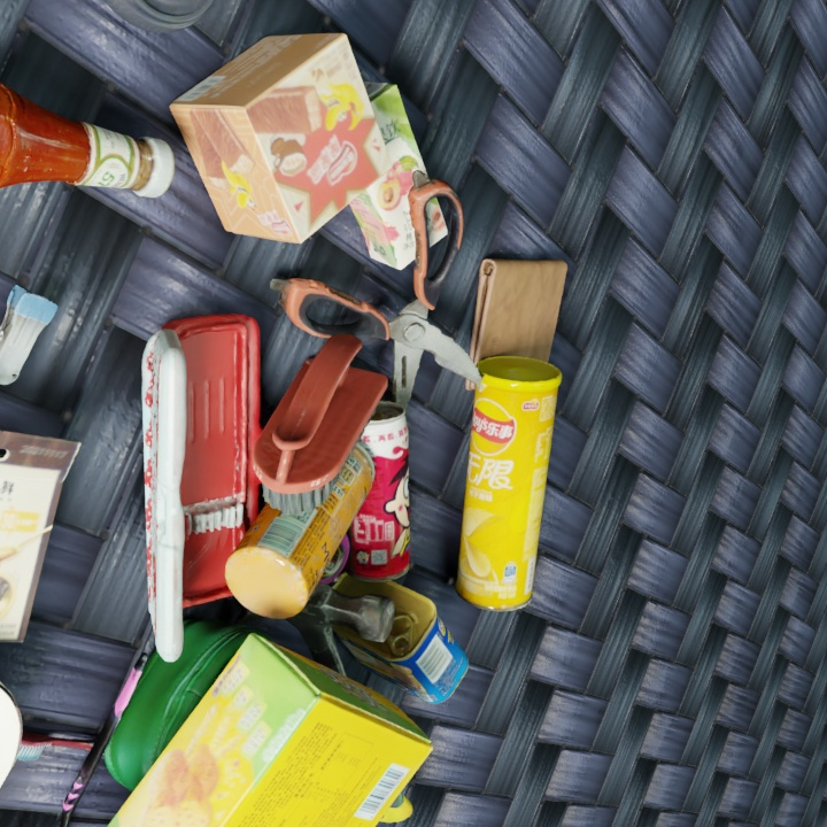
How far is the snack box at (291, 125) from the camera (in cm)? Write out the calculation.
Edge pixels: (241, 52), (320, 229)
Physical size parallel to the image plane ≈ 12.2 cm
Size in the image = √((320 - 241)² + (229 - 52)²) = 194 px
Focal length ≈ 1050 px
Distance = focal length × physical size / size in the image = 1050 × 12.2 / 194 = 66.0 cm
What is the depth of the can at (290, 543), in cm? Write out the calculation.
Edge pixels: (359, 440), (254, 613)
Physical size parallel to the image plane ≈ 13.9 cm
Size in the image = √((359 - 254)² + (613 - 440)²) = 202 px
Distance = focal length × physical size / size in the image = 1050 × 13.9 / 202 = 72.3 cm
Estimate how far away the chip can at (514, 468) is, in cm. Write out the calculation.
Edge pixels: (519, 355), (490, 610)
Physical size parallel to the image plane ≈ 22.1 cm
Size in the image = √((519 - 490)² + (610 - 355)²) = 257 px
Distance = focal length × physical size / size in the image = 1050 × 22.1 / 257 = 90.3 cm
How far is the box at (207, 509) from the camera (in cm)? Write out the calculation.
Edge pixels: (176, 319), (176, 661)
Physical size parallel to the image plane ≈ 22.1 cm
Size in the image = 661 - 319 = 342 px
Distance = focal length × physical size / size in the image = 1050 × 22.1 / 342 = 67.9 cm
